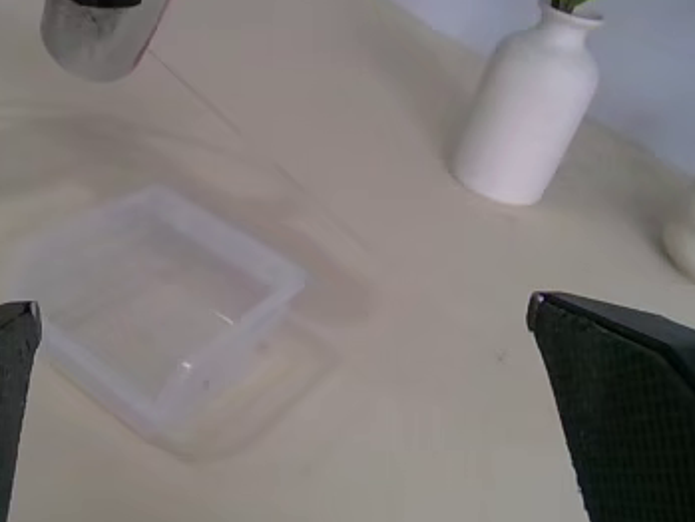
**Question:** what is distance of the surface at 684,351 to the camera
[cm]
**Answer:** 8.0 cm.

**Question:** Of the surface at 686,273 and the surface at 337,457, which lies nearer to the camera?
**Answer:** The surface at 337,457 is closest.

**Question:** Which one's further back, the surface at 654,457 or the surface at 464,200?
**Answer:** Farther: the surface at 464,200

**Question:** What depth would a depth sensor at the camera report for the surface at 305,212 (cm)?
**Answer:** About 52.4 cm.

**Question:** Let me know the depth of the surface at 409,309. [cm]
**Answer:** I'd say 46.6 cm.

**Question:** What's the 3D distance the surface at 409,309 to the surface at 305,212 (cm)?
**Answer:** Approximately 10.4 cm.

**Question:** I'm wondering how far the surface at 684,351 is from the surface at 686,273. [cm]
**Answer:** The distance is about 56.8 cm.

